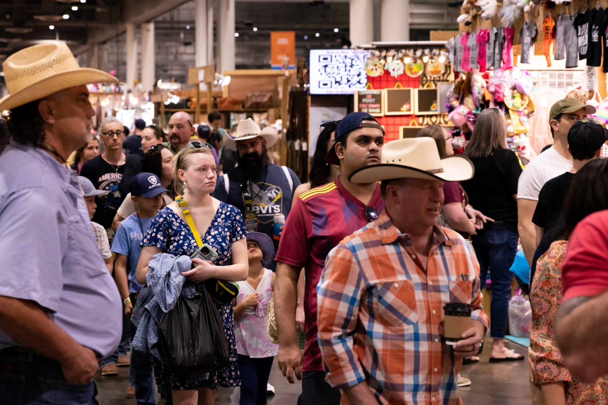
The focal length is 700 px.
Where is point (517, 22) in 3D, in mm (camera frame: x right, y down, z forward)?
(1980, -1665, 6483)

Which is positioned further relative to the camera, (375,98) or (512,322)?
(375,98)

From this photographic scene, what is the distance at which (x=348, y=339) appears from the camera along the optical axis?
211 centimetres

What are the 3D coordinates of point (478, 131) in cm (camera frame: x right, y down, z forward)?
(146, -59, 583)

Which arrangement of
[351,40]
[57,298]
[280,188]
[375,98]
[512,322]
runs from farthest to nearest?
[351,40] > [375,98] > [512,322] > [280,188] > [57,298]

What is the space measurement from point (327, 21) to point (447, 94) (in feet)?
60.8

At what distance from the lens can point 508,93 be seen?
7112 millimetres

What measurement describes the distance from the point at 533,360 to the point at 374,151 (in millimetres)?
1060

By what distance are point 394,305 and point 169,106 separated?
46.9 ft

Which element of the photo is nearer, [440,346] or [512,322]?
[440,346]

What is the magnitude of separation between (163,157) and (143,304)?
2040 mm

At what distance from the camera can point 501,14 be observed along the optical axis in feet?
22.6

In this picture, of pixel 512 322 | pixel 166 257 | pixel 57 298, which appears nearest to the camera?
pixel 57 298

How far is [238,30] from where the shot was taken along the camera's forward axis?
91.2 feet

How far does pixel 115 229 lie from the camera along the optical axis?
5.56 metres

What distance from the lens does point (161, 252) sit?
3.52 metres

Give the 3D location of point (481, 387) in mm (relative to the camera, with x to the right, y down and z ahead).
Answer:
(1335, 1390, 5271)

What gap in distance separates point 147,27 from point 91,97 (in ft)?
14.0

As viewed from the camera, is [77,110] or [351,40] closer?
[77,110]

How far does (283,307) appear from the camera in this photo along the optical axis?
280cm

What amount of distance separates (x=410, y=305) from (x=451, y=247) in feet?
0.83

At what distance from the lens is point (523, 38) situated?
624 cm

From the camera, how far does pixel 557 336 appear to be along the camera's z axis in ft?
4.25
